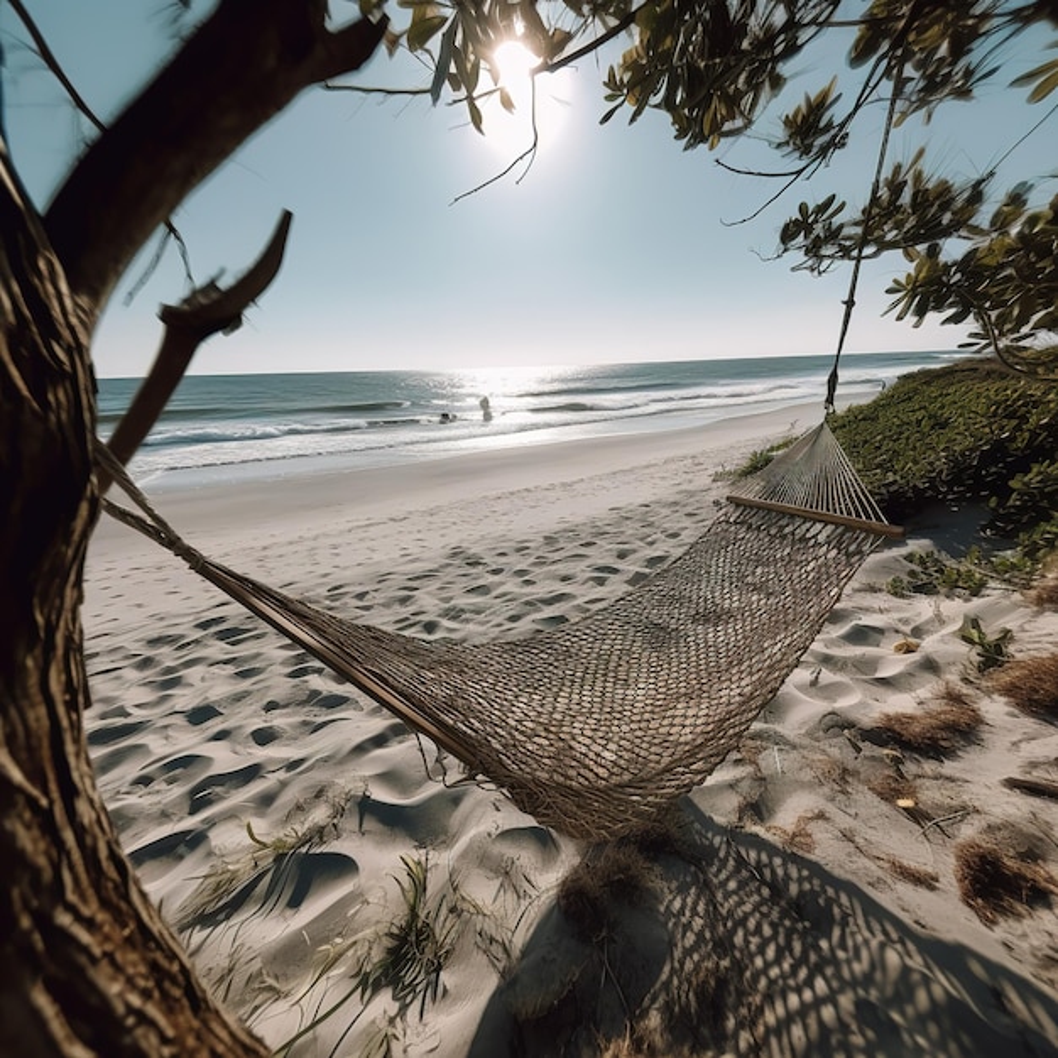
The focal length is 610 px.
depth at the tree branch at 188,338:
0.85m.
